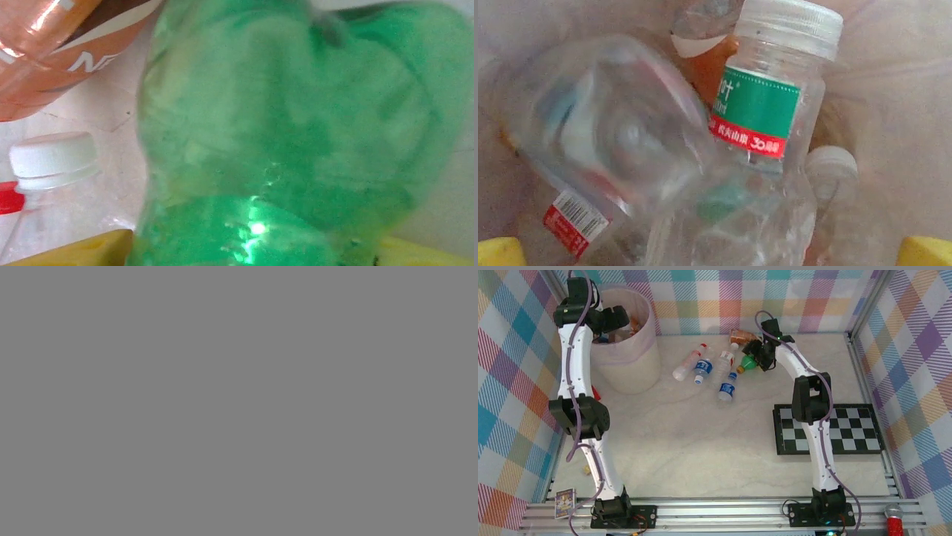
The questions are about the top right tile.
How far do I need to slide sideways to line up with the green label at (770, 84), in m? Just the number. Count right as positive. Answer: 0.022
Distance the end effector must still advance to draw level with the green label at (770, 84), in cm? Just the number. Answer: 6.8
